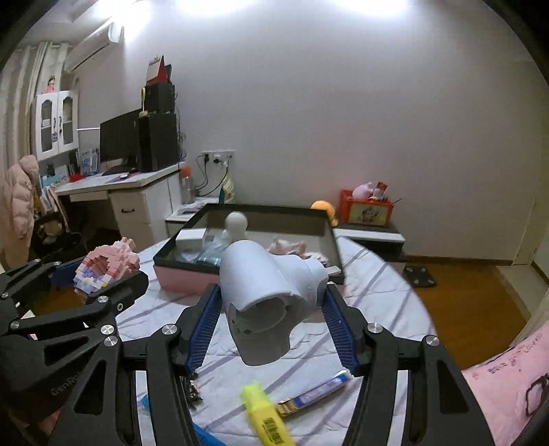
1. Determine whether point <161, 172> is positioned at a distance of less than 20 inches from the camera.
No.
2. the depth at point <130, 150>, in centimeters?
That's 122.0 centimeters.
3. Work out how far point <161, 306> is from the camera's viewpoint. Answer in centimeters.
Close to 26.9 centimeters.
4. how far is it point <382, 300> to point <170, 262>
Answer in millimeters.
Around 323 millimeters.
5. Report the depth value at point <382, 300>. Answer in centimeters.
Close to 28.3 centimeters.
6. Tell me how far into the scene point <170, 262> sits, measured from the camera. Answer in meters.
I'd say 0.280 meters.
